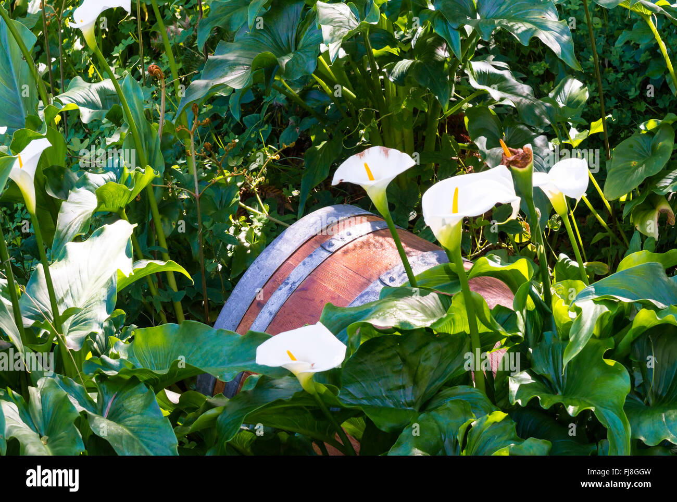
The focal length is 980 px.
Q: Does the wooden barrel fall at a range of less than 3m from the camera? Yes or no?
A: Yes
Q: In terms of depth, which comes first from the camera: the white calla lily flower at [466, 201] or the green plant stem at [149, 189]?
A: The white calla lily flower
Q: Find the distance between the large glossy leaf at [183, 355] and the camera.
A: Approx. 1.71m
Q: What is the distance between the camera and the spot at [246, 241]?
A: Approx. 2.39m
